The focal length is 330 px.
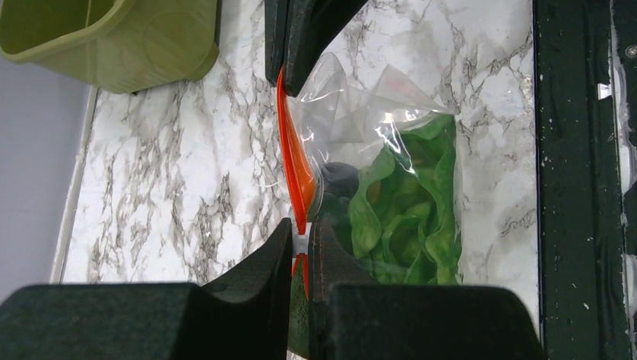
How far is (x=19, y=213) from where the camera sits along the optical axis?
55.0 cm

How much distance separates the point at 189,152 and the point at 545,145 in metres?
0.46

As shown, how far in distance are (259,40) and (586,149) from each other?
16.93 inches

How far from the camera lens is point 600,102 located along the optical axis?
0.32 metres

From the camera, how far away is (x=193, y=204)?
485 millimetres

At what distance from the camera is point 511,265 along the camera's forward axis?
12.55 inches

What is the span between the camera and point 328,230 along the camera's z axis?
12.6cm

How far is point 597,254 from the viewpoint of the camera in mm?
296

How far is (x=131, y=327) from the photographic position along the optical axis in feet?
0.10

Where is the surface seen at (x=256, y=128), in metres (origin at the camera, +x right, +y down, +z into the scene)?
(-0.087, -0.072, 0.466)

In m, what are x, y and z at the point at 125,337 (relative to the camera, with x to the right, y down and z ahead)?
(-0.018, 0.015, 0.030)

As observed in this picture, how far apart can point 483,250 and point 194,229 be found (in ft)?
1.23

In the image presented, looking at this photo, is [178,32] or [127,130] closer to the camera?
[178,32]

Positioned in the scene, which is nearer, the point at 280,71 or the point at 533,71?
the point at 280,71

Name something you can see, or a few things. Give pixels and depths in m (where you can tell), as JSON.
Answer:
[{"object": "lettuce", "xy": [404, 204], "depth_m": 0.172}, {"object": "zip-top bag", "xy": [359, 112]}, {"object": "zipper", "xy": [295, 161]}]

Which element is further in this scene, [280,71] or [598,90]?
[598,90]

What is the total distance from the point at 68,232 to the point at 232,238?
1.186 ft

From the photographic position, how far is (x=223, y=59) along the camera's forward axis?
0.52 metres
